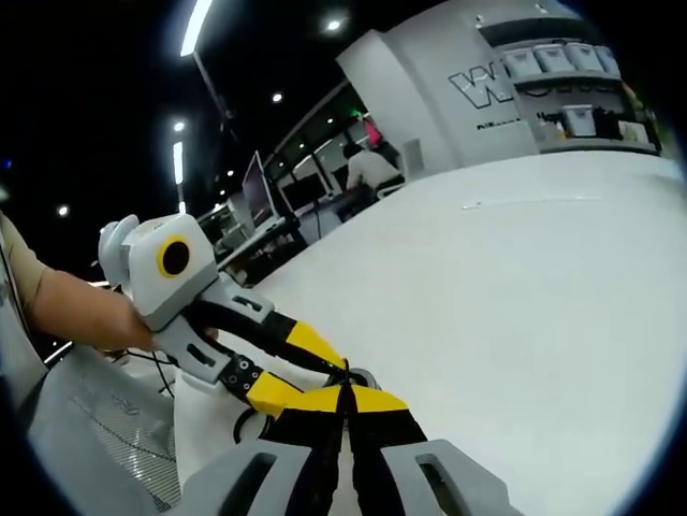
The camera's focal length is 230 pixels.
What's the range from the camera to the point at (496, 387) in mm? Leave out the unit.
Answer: 98
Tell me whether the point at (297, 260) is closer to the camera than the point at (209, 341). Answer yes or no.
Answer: No.
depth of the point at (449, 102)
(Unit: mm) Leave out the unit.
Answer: 1546
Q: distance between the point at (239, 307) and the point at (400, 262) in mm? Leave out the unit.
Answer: 219
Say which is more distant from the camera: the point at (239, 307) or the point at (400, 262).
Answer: point at (400, 262)
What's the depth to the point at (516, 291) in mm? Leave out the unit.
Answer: 151
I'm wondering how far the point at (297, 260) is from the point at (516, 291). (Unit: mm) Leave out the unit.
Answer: 528
